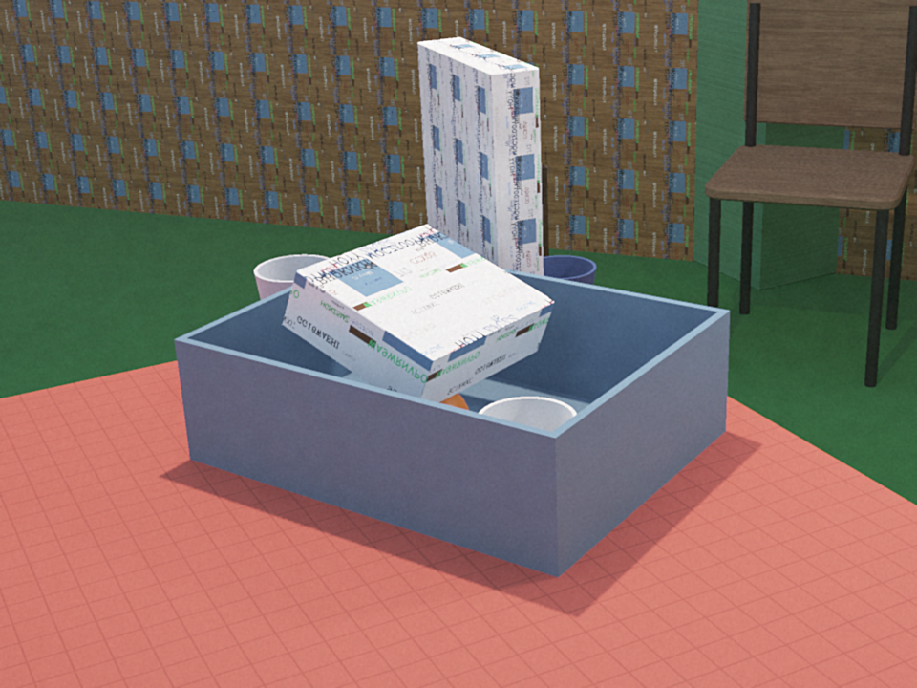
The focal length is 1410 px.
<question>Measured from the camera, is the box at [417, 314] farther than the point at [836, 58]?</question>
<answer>no</answer>
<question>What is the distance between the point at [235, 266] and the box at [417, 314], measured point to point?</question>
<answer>3.19 m</answer>
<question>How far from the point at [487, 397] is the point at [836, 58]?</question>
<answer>2.36 m</answer>
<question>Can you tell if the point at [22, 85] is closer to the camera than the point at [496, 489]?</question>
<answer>no</answer>
